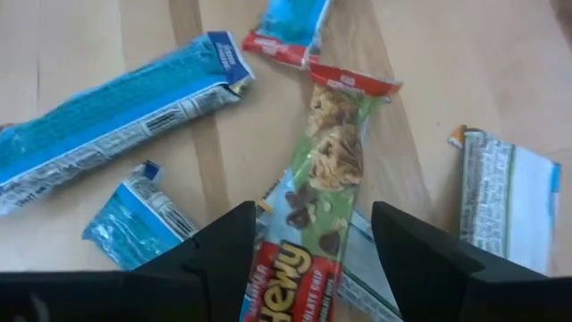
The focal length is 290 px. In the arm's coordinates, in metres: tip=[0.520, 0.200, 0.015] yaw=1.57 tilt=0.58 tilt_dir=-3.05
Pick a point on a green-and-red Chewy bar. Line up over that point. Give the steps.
Green-and-red Chewy bar: pixel (322, 191)
Where the gripper would land: (315, 212)
Gap right in the image ≈ 0.002 m
Gap up in the image ≈ 0.007 m
Image right, in the arm's axes = (cos(yaw), sin(yaw)) = (cos(1.57), sin(1.57)) = (0.001, 1.000)
Image up, in the arm's axes = (-sin(yaw), cos(yaw)) = (-1.000, 0.001)
Move = gap right · image right + gap up · image up = 0.002 · (0.001, 1.000) + 0.007 · (-1.000, 0.001) = (-0.007, 0.002) m
New position = tip + move = (0.520, 0.200) + (-0.007, 0.002) = (0.513, 0.202) m
Distance to move = √((-0.007)² + 0.002²) = 0.007 m
Lined up already (within 0.02 m)? 0.007 < 0.02, so yes
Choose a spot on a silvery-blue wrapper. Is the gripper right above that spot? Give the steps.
Silvery-blue wrapper: pixel (500, 206)
Where the gripper would land: (315, 212)
Gap right in the image ≈ 0.069 m
Gap up in the image ≈ 0.001 m
Image right, in the arm's axes = (cos(yaw), sin(yaw)) = (cos(1.57), sin(1.57)) = (0.001, 1.000)
Image up, in the arm's axes = (-sin(yaw), cos(yaw)) = (-1.000, 0.001)
Move = gap right · image right + gap up · image up = 0.069 · (0.001, 1.000) + 0.001 · (-1.000, 0.001) = (-0.001, 0.069) m
New position = tip + move = (0.520, 0.200) + (-0.001, 0.069) = (0.519, 0.269) m
Distance to move = √((-0.001)² + 0.069²) = 0.069 m
Lined up (within 0.02 m)? 0.069 ≥ 0.02, so no
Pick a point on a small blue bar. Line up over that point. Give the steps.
Small blue bar: pixel (286, 22)
Where the gripper would land: (315, 212)
Gap right in the image ≈ -0.012 m
Gap up in the image ≈ 0.088 m
Image right, in the arm's axes = (cos(yaw), sin(yaw)) = (cos(1.57), sin(1.57)) = (0.001, 1.000)
Image up, in the arm's axes = (-sin(yaw), cos(yaw)) = (-1.000, 0.001)
Move = gap right · image right + gap up · image up = -0.012 · (0.001, 1.000) + 0.088 · (-1.000, 0.001) = (-0.088, -0.012) m
New position = tip + move = (0.520, 0.200) + (-0.088, -0.012) = (0.432, 0.188) m
Distance to move = √((-0.088)² + (-0.012)²) = 0.089 m
Lined up already (within 0.02 m)? 0.089 ≥ 0.02, so no
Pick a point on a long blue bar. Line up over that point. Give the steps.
Long blue bar: pixel (108, 117)
Where the gripper would land: (315, 212)
Gap right in the image ≈ -0.087 m
Gap up in the image ≈ 0.040 m
Image right, in the arm's axes = (cos(yaw), sin(yaw)) = (cos(1.57), sin(1.57)) = (0.001, 1.000)
Image up, in the arm's axes = (-sin(yaw), cos(yaw)) = (-1.000, 0.001)
Move = gap right · image right + gap up · image up = -0.087 · (0.001, 1.000) + 0.040 · (-1.000, 0.001) = (-0.040, -0.087) m
New position = tip + move = (0.520, 0.200) + (-0.040, -0.087) = (0.480, 0.113) m
Distance to move = √((-0.040)² + (-0.087)²) = 0.096 m
Lined up already (within 0.02 m)? 0.096 ≥ 0.02, so no
